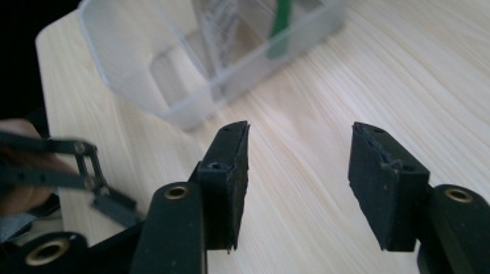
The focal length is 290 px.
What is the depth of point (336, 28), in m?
0.299
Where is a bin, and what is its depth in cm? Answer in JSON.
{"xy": [143, 63], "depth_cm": 34.0}
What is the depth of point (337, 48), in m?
0.295
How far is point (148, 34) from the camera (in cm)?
33.0
